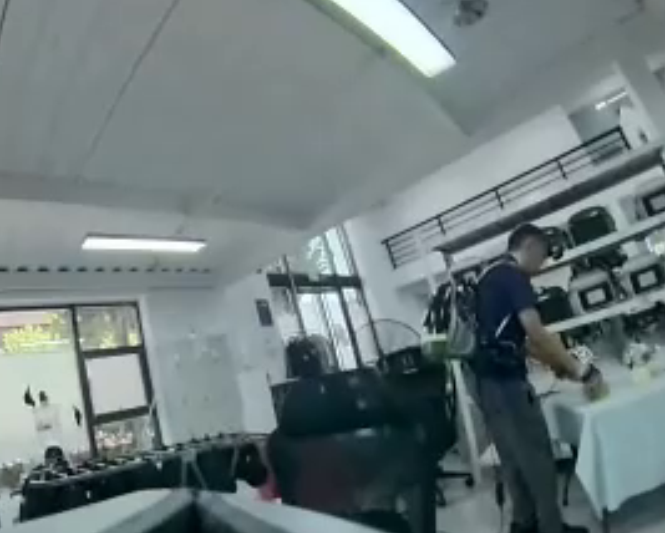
Query: What is the depth value of point [519, 417] (metres)? Leave out the unit.
Result: 1.78
Query: What is the depth value of point [78, 242] (metres)? Leave out the unit.
Result: 3.19
Query: What is the depth value of point [402, 105] (metres)? Leave out the unit.
Result: 2.96
Query: What is the depth value of point [474, 359] (metres)? Leave out the unit.
Result: 1.88
Query: What is the depth value of point [496, 300] (metres)? Leave out the unit.
Result: 1.86
